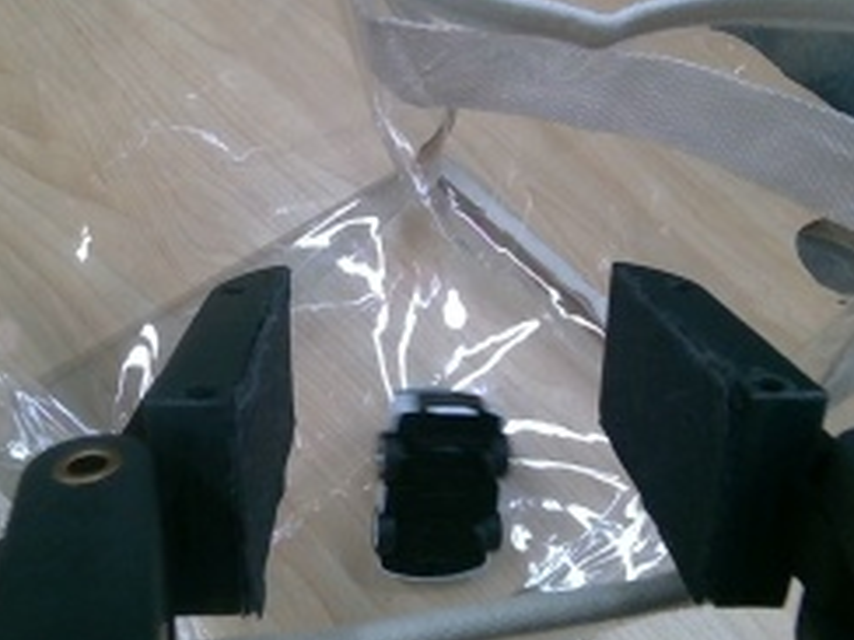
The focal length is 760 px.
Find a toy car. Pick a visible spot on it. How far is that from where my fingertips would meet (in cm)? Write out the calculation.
Where the fingertips would meet: at (447, 313), depth ≈ 11.2 cm
Toy car: at (442, 498), depth ≈ 24.1 cm
Ahead = object depth − fingertip depth = 24.1 − 11.2 = 12.9 cm
Right of the fingertips ≈ 0.9 cm
Down from the fingertips ≈ 6.6 cm
Straight-line distance = √(ahead² + right² + down²) = √(12.9² + 0.9² + 6.6²) = 14.5 cm
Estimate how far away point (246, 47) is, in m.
0.388
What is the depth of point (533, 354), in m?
0.316
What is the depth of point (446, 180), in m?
0.356
